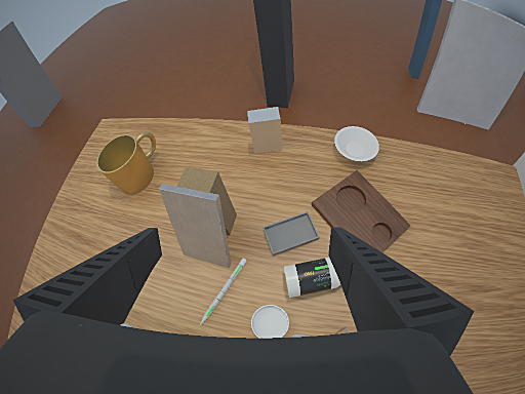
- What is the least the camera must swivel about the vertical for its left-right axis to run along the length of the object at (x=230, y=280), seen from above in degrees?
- 58 deg.
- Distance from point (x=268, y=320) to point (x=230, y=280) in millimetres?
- 79 millimetres.
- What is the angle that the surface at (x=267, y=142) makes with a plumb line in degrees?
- 0 deg.
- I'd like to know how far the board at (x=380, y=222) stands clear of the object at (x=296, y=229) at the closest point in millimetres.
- 14 millimetres.
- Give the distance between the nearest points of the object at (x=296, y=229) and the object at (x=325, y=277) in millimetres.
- 28 millimetres.
